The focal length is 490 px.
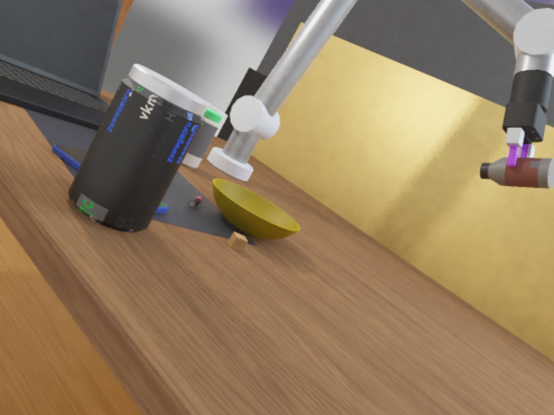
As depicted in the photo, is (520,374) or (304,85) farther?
(304,85)

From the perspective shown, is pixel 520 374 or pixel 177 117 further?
pixel 520 374

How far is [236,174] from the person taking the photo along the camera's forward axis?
3.606 ft

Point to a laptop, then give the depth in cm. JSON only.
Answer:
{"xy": [21, 27], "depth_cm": 89.2}

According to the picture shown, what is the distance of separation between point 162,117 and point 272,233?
30.3cm

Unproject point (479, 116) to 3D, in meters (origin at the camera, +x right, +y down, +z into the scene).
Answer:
(0.532, -0.239, 1.312)

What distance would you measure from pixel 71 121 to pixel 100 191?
0.376 metres

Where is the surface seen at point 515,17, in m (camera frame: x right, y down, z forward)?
(0.424, -0.338, 0.892)

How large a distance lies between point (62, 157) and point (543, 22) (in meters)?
0.811

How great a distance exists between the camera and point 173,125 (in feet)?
1.494

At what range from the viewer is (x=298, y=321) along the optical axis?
1.707ft

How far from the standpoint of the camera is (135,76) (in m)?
0.452

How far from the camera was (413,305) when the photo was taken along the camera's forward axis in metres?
0.893

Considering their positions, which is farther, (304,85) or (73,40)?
(304,85)

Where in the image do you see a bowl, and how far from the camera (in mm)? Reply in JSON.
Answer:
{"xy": [256, 206], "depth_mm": 825}

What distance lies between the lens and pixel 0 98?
674 mm

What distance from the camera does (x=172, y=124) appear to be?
45.4cm

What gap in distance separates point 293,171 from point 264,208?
78.8cm

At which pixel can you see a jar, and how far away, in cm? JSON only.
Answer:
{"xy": [137, 150], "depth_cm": 45.2}

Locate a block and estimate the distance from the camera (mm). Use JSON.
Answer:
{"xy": [238, 241], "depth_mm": 626}

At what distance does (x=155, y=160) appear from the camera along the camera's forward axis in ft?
1.515
